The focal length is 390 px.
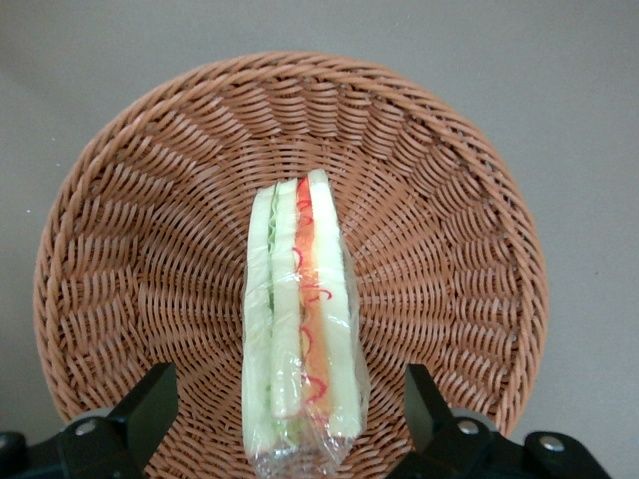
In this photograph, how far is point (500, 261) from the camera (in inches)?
8.92

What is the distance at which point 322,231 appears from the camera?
18.9 cm

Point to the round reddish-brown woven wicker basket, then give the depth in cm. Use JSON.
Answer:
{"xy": [129, 249], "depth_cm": 25.8}

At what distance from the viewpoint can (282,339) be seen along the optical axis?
0.16m

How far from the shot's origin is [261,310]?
0.17 meters

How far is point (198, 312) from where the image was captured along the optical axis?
26.3 cm

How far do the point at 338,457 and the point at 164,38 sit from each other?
0.27 meters

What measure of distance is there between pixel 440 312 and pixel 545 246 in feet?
0.30

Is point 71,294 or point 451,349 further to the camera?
point 451,349

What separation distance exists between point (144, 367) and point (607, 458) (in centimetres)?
34.7

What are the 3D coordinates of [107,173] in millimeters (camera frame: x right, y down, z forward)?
(-120, -37, 219)

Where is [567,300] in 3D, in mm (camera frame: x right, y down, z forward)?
(181, 44, 278)

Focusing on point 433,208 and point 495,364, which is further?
point 433,208

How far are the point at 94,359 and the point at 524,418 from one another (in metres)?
0.30

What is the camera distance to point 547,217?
273mm

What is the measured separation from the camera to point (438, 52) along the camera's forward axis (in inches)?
10.40

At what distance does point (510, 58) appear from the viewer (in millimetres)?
265

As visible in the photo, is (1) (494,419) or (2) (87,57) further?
(2) (87,57)
